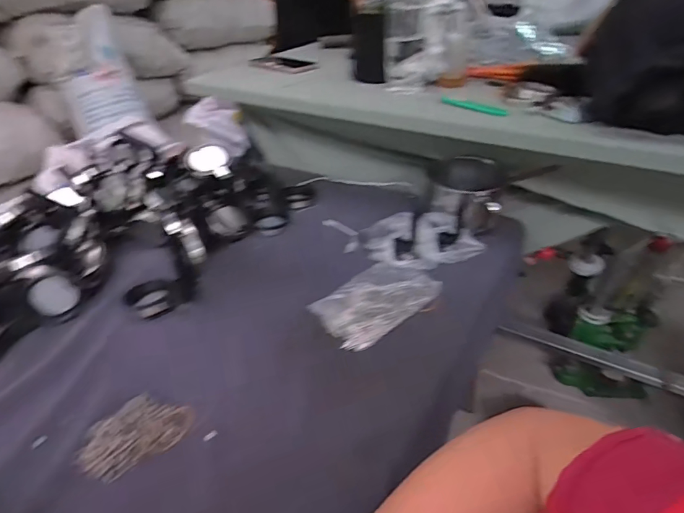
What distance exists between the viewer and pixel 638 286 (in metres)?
0.978

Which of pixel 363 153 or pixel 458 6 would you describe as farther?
pixel 363 153

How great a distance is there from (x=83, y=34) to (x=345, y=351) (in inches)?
89.76

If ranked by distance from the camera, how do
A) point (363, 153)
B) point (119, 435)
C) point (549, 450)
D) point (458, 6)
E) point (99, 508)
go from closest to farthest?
point (549, 450), point (99, 508), point (119, 435), point (458, 6), point (363, 153)

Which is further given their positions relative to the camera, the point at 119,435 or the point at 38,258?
the point at 38,258

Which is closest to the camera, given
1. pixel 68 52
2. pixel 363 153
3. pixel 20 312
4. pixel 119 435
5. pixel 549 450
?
pixel 549 450

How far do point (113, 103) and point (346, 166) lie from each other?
1.740 metres

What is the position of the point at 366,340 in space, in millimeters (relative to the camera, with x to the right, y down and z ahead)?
(32, 108, 563)

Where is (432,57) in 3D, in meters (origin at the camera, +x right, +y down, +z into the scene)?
(0.158, -0.346, 0.765)

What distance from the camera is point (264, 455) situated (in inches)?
17.84

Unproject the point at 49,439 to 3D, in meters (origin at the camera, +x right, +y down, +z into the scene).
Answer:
(-0.317, 0.198, 0.482)

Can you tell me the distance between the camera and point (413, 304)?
0.604 metres

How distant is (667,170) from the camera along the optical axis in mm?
618

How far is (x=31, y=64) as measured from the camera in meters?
2.064

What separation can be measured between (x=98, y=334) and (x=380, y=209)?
1.600ft

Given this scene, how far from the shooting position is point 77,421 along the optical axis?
50.2 centimetres

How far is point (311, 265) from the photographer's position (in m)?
0.696

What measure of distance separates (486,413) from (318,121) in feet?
2.443

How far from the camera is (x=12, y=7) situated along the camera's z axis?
6.740 ft

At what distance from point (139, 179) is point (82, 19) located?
1.883 meters

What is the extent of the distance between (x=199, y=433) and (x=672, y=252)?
0.952 m

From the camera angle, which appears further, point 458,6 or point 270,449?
point 458,6

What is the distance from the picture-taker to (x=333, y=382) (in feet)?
1.710
